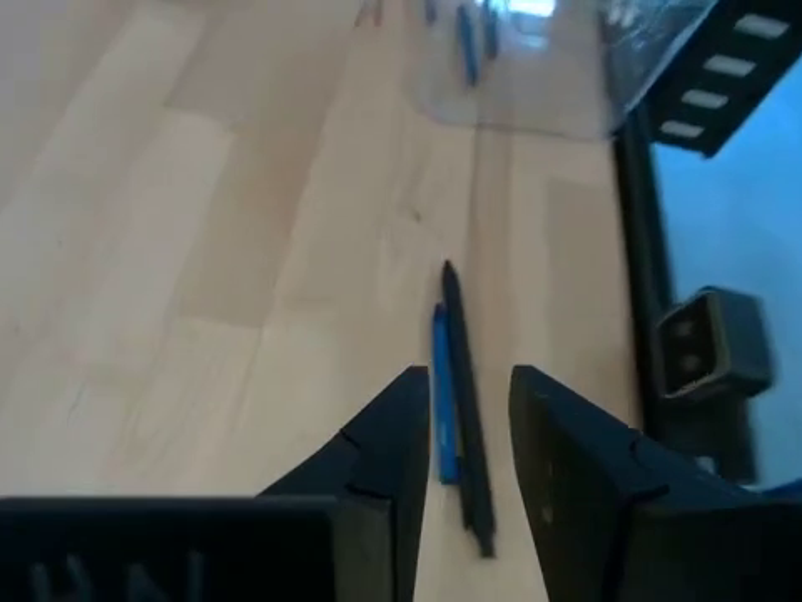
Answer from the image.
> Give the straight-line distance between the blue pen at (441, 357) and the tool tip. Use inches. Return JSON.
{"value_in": 6.1}
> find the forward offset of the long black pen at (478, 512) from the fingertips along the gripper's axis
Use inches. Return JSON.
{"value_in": 3.5}
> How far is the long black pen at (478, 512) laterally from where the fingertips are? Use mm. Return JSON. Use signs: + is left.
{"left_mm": -15}
